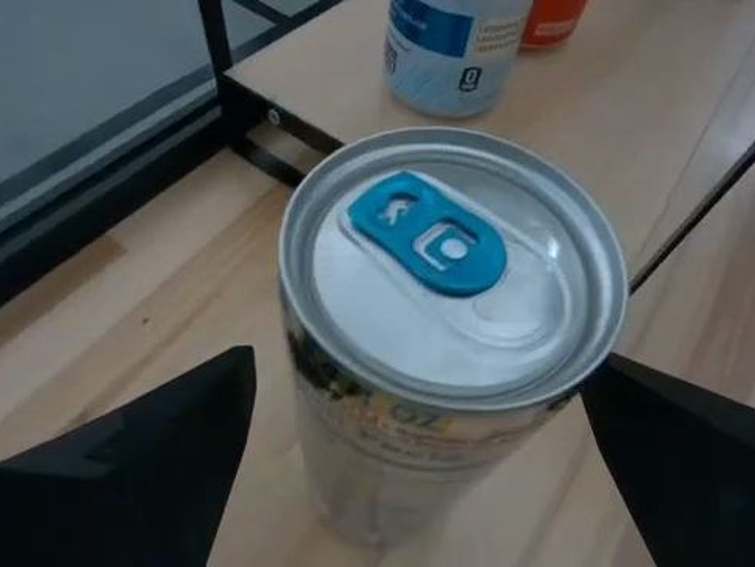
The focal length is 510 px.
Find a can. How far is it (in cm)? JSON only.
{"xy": [453, 38], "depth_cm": 19.3}
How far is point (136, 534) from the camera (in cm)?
6.3
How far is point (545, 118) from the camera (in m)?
0.238
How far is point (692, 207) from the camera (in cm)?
28.1
